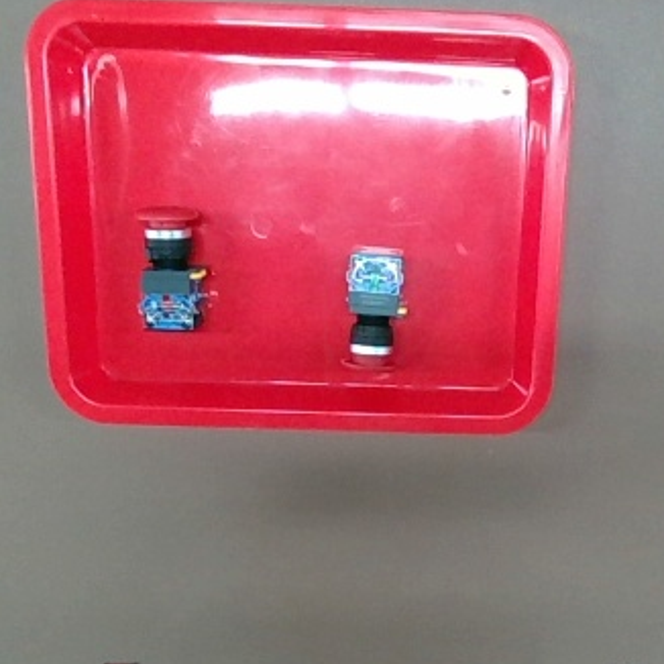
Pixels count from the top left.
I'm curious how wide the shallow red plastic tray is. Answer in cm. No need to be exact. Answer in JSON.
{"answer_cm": 33}
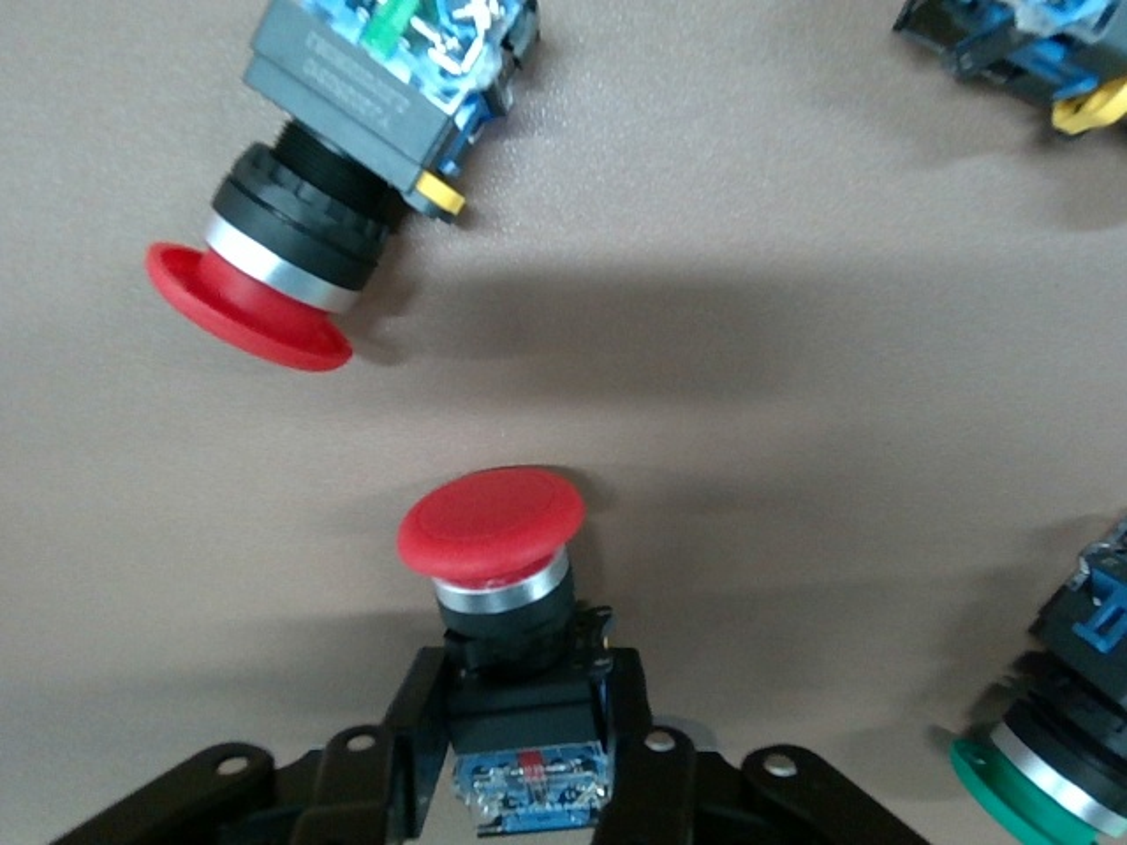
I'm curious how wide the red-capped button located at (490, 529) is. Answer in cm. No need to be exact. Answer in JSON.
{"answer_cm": 4}
